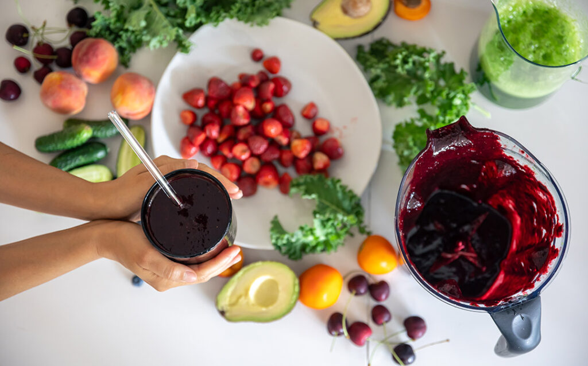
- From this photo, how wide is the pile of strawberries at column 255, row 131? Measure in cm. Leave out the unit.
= 19.8
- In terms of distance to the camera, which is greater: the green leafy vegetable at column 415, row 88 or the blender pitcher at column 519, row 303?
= green leafy vegetable
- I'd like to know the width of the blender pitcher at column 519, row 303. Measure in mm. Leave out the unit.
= 133
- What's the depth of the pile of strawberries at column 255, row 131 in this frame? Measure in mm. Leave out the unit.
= 717
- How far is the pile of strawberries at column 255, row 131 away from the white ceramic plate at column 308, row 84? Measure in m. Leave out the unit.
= 0.085
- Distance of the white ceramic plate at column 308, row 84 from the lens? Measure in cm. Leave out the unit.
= 72.1
